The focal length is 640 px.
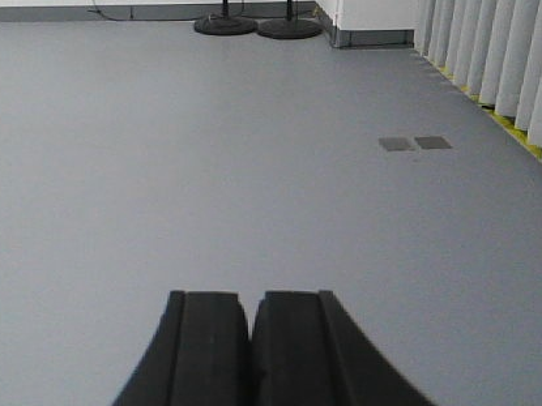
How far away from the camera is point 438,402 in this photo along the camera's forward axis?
132.4cm

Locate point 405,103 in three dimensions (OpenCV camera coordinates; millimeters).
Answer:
(577, -427, 2777)

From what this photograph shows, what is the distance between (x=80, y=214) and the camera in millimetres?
1948

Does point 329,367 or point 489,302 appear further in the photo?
point 489,302

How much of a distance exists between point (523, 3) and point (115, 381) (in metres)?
1.916

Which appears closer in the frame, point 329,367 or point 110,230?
point 329,367

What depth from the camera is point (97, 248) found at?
5.862 ft

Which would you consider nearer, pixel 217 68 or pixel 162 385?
pixel 162 385

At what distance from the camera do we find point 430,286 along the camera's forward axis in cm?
165.1

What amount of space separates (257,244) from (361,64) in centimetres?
174.8

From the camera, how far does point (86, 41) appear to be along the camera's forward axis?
12.007 ft

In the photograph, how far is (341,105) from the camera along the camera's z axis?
2762 mm

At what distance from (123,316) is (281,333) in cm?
149.0

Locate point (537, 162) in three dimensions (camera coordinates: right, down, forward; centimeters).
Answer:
(91.7, -14.2, 226.8)

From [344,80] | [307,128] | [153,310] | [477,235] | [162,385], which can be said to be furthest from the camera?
[344,80]

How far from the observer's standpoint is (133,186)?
83.31 inches

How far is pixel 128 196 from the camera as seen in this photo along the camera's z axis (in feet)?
6.740

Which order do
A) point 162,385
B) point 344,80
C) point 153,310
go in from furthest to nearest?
point 344,80
point 153,310
point 162,385

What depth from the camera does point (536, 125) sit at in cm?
227.4

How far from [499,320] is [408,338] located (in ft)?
0.755

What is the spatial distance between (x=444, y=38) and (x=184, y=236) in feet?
5.969

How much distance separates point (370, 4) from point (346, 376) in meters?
3.537

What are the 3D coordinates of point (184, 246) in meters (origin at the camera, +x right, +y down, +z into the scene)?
(-0.240, 0.120, 1.802)
